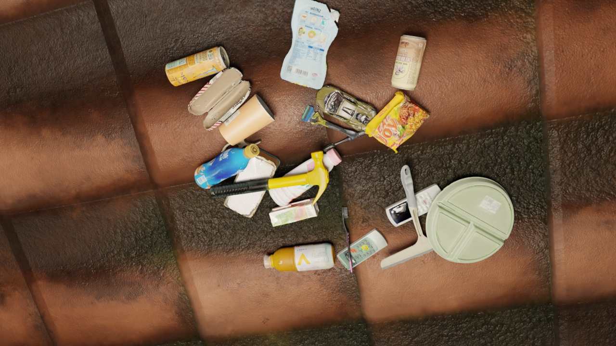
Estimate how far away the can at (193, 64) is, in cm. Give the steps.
Endpoints: (166, 76), (228, 56)
Physical size ≈ 15.6 cm
Size in the image = √((228 − 166)² + (76 − 56)²) = 65 px
Focal length ≈ 440 px
Depth = focal length × physical size / size in the image = 440 × 15.6 / 65 = 105.6 cm
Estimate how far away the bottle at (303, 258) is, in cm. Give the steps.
Endpoints: (263, 261), (334, 254)
Physical size ≈ 19.0 cm
Size in the image = √((334 − 263)² + (261 − 254)²) = 71 px
Depth = focal length × physical size / size in the image = 440 × 19.0 / 71 = 117.7 cm
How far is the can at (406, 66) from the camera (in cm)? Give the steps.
Endpoints: (414, 35), (402, 89)
Physical size ≈ 12.4 cm
Size in the image = √((414 − 402)² + (89 − 35)²) = 55 px
Depth = focal length × physical size / size in the image = 440 × 12.4 / 55 = 99.2 cm
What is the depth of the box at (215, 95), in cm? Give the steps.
Endpoints: (193, 114), (239, 71)
Physical size ≈ 15.5 cm
Size in the image = √((239 − 193)² + (114 − 71)²) = 63 px
Depth = focal length × physical size / size in the image = 440 × 15.5 / 63 = 108.3 cm
